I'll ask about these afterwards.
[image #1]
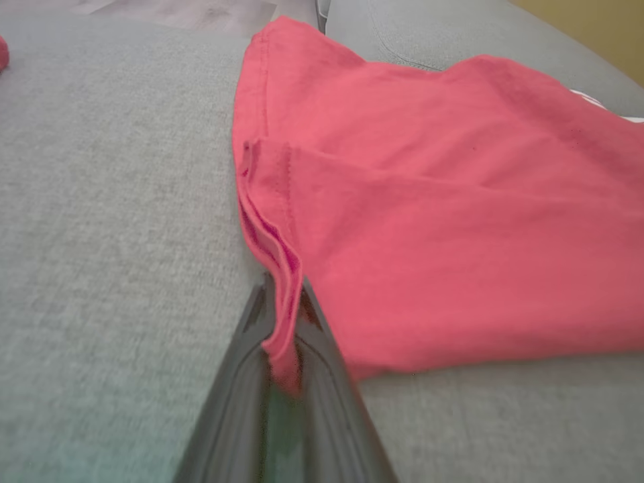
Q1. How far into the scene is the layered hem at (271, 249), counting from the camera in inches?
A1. about 4.0 inches

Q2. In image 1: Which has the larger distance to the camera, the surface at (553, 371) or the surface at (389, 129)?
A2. the surface at (389, 129)

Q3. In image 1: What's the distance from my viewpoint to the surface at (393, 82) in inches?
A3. about 9.6 inches

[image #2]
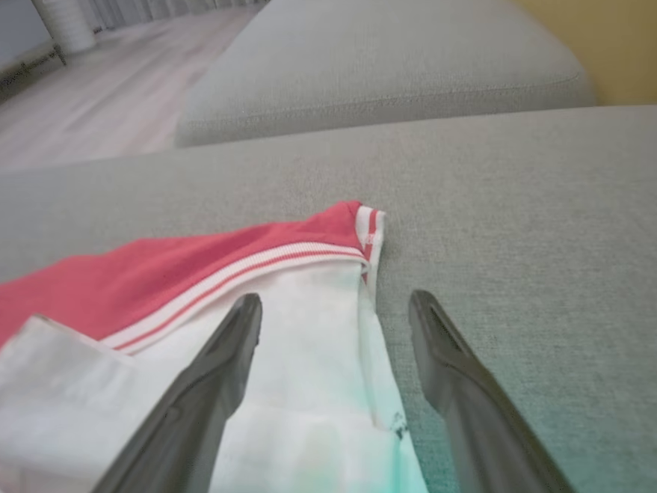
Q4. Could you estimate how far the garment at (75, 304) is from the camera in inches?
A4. about 6.2 inches

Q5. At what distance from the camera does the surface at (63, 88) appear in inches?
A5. about 80.5 inches

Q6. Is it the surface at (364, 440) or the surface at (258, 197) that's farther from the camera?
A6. the surface at (258, 197)

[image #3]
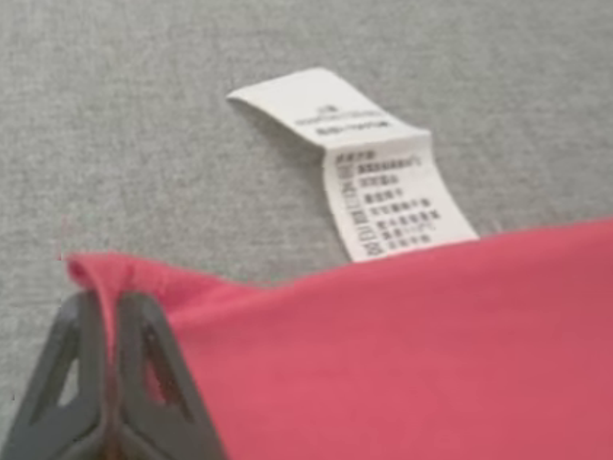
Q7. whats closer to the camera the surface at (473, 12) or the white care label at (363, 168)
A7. the white care label at (363, 168)

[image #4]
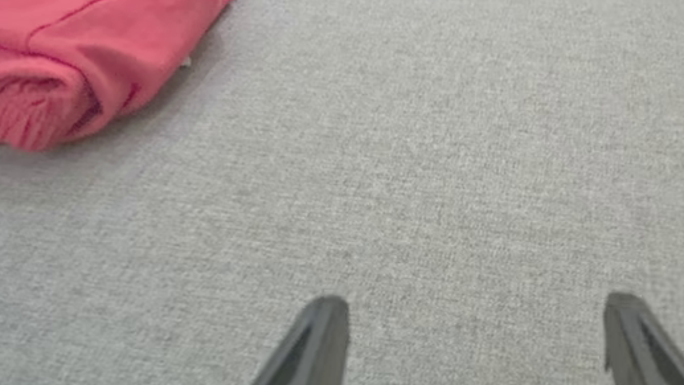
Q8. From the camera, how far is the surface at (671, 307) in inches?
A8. about 6.4 inches

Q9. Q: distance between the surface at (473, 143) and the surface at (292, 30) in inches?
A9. about 4.8 inches

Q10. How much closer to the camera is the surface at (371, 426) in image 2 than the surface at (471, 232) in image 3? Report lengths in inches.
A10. 1.9 inches

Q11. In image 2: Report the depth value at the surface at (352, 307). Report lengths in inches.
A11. about 5.4 inches

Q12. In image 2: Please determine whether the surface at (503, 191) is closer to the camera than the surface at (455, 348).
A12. nope

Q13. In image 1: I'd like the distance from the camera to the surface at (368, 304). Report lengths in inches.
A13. about 4.1 inches

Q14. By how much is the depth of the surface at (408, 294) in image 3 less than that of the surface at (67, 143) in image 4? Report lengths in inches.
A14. 4.2 inches

